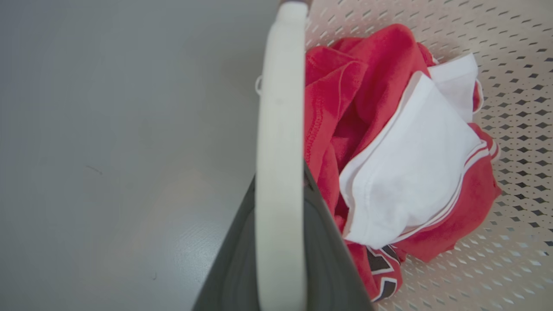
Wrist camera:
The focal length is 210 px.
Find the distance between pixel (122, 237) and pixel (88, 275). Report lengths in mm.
49
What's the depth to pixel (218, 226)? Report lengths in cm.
21.7
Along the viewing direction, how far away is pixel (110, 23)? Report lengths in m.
0.183
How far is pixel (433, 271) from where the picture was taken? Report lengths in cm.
18.0
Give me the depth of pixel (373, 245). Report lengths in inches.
5.2
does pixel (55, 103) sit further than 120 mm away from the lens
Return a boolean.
True
